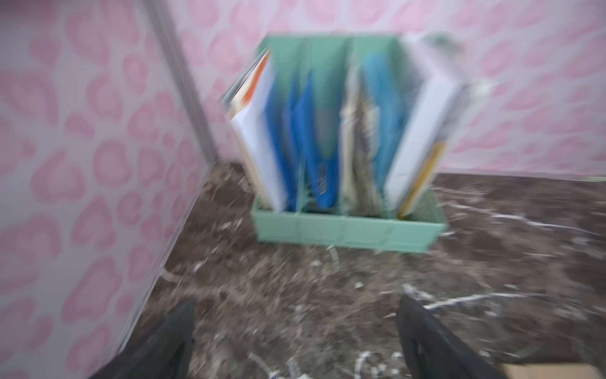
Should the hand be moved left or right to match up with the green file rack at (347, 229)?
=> right
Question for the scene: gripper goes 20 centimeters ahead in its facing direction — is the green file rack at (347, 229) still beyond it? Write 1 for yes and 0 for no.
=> 1
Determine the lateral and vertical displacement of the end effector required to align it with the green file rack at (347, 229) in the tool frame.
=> 9.2 centimeters right, then 14.2 centimeters down
